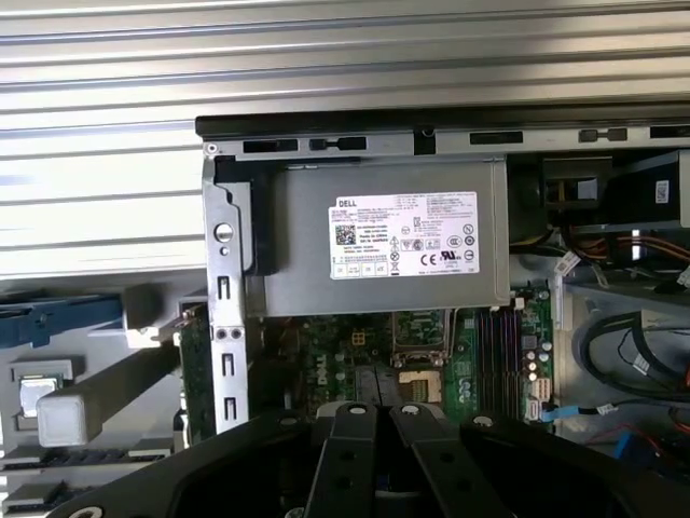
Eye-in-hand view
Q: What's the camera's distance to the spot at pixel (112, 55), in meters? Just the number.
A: 0.369
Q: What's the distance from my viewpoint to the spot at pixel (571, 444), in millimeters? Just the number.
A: 99
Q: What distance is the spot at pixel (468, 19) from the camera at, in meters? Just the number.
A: 0.369
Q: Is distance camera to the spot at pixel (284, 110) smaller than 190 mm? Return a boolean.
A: false
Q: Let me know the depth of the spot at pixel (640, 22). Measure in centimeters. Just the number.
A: 37.0
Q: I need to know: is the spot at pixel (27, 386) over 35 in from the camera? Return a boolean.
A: false
